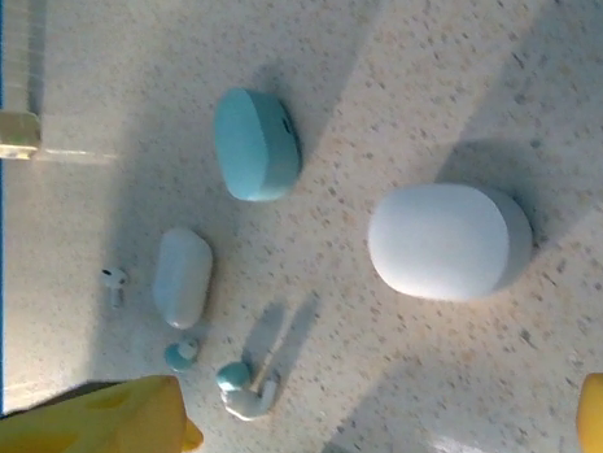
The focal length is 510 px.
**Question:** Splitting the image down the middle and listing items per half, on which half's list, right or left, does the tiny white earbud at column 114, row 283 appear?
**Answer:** Left.

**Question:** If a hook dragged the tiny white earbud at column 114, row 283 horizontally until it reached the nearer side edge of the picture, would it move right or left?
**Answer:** Left.

